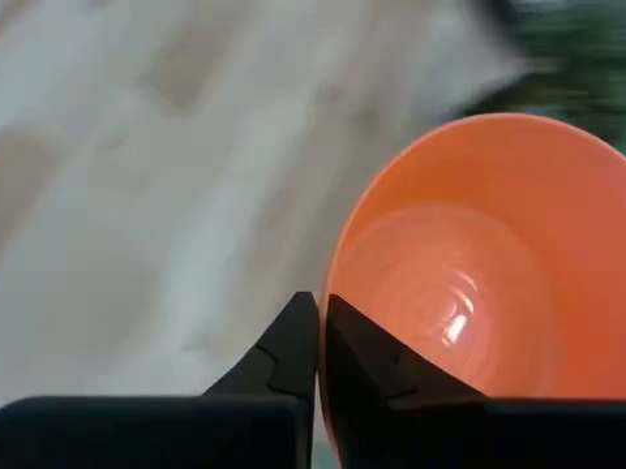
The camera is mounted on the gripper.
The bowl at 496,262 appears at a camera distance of 16 cm.
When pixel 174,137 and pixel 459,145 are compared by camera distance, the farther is pixel 174,137.
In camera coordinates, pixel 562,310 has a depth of 16 cm.
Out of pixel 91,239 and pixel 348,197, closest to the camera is pixel 91,239.
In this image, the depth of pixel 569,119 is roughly 38 cm.
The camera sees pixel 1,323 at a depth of 22 cm.
